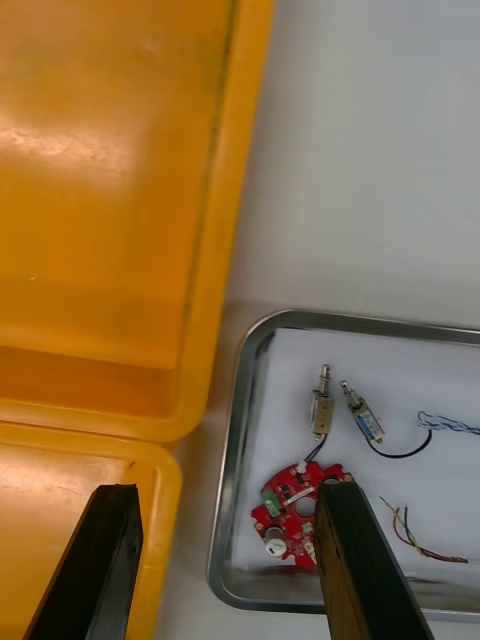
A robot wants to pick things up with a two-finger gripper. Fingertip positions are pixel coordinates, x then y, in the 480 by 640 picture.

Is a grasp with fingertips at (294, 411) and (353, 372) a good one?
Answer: No

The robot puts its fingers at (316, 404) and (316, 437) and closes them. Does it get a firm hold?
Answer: No

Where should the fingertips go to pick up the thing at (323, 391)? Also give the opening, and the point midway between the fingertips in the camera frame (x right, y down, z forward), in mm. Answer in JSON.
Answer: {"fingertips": [[297, 397], [343, 405]], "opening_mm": 37, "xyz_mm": [70, 70, 304]}

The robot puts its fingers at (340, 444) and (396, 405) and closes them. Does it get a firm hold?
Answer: Yes

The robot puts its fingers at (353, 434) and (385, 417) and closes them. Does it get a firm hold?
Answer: Yes

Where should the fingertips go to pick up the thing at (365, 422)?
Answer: [[346, 433], [385, 407]]

